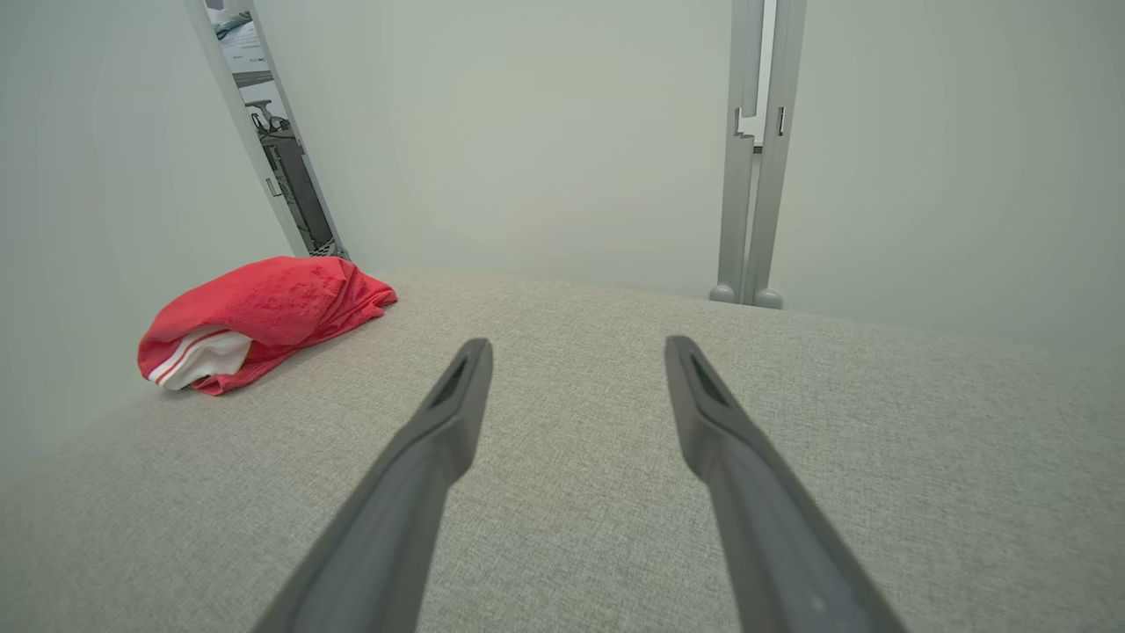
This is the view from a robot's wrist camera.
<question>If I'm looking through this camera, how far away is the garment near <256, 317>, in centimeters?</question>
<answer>36.3 centimeters</answer>
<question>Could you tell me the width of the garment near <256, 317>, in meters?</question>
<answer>0.093 meters</answer>
